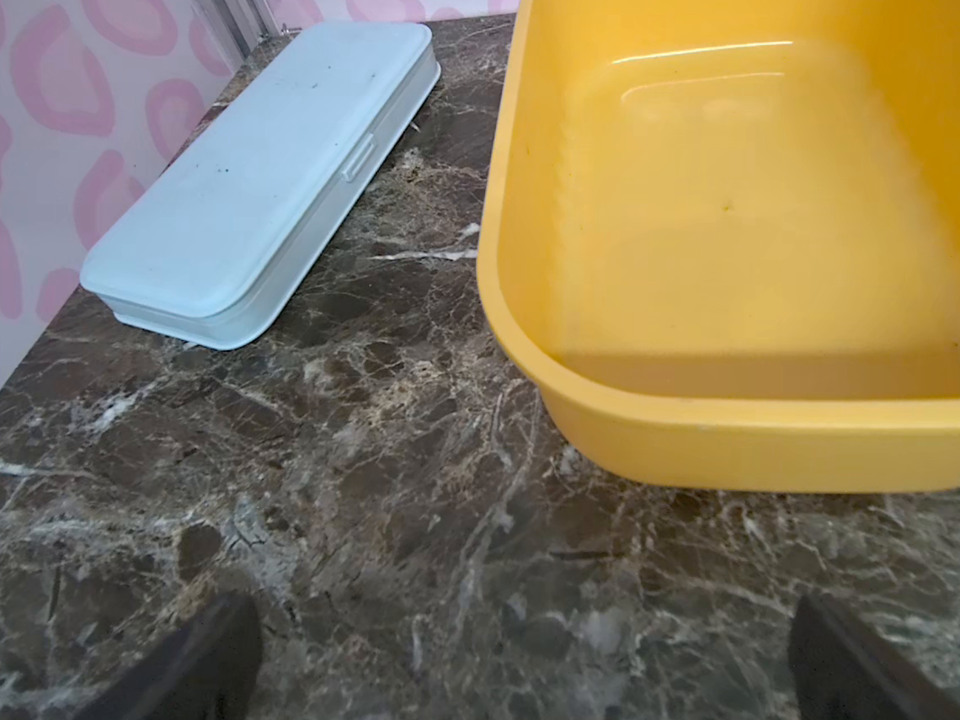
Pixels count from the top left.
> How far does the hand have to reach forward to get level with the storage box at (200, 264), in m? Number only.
0.145
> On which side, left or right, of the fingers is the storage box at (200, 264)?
left
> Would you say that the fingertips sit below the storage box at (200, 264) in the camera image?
yes
